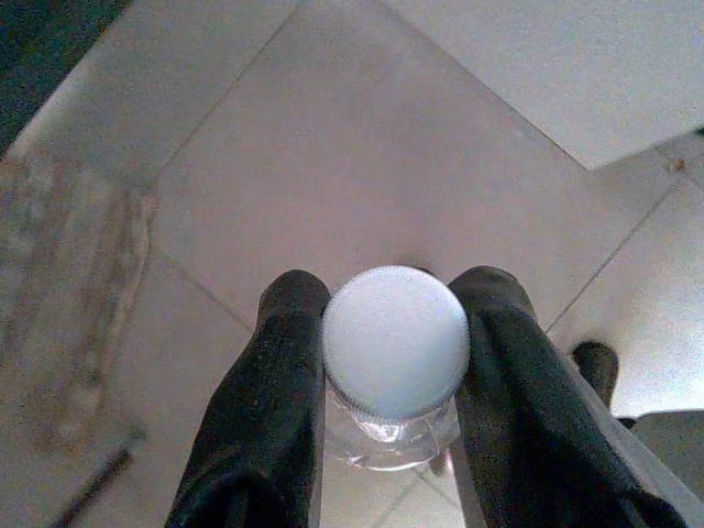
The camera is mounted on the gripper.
<question>Check: the surface at x=541, y=35 nearer than 100 cm to camera?</question>
<answer>yep</answer>
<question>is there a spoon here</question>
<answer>nope</answer>
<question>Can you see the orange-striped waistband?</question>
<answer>nope</answer>
<question>Of the white ribbed screw cap and the surface at x=672, y=184, which is a longer way from the camera? It may not be in the frame, in which case answer none.</question>
<answer>the surface at x=672, y=184</answer>
